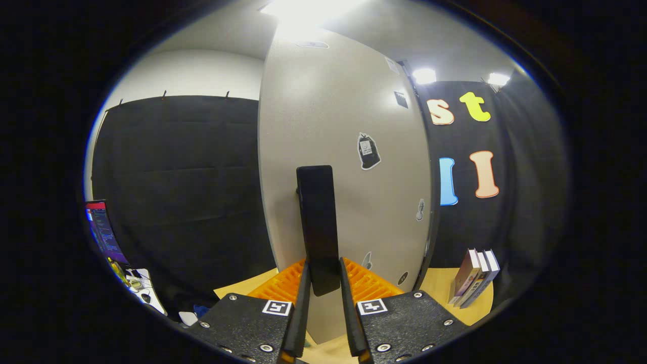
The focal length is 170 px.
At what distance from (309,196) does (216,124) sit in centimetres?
116.5

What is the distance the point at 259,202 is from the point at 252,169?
266 millimetres

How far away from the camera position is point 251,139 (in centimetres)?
103.0

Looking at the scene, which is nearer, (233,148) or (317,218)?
(317,218)

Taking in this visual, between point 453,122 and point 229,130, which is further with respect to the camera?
point 229,130

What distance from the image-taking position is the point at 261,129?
121 mm

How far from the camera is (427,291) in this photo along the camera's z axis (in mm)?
429

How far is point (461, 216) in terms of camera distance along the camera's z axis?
66.5 cm

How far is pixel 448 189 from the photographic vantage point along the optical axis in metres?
0.719

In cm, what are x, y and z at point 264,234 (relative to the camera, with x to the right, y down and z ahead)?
(-43.9, 36.4, 104.1)

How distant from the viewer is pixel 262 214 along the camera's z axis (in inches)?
41.25

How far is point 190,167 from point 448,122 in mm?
1546

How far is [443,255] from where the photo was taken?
70.9 centimetres

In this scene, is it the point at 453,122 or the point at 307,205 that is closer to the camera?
the point at 307,205

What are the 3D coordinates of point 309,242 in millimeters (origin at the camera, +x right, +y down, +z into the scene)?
(-15, 48, 122)

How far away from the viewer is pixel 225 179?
902 mm

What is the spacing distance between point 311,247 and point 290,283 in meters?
0.038
